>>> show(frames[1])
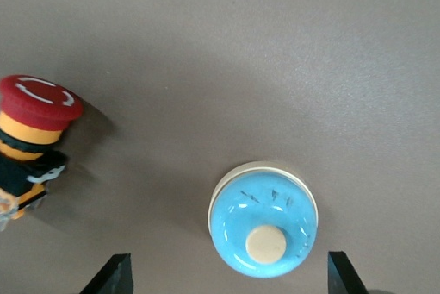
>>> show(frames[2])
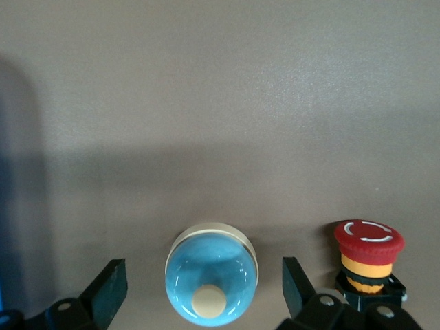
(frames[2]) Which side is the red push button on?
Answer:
Right
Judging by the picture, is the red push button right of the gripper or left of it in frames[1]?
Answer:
Left
